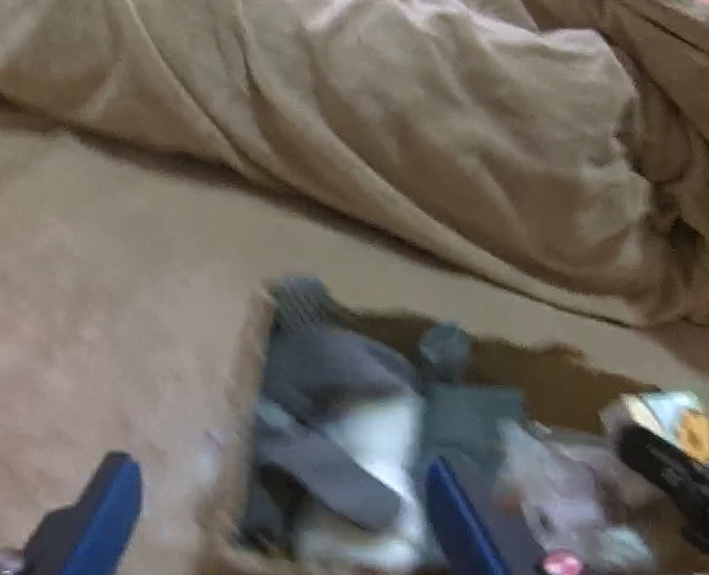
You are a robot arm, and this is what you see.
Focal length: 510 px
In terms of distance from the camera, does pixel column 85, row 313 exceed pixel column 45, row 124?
no

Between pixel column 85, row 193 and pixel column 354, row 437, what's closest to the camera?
pixel column 354, row 437

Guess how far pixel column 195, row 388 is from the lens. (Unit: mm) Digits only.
252

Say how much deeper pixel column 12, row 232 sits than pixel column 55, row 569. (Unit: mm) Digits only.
225

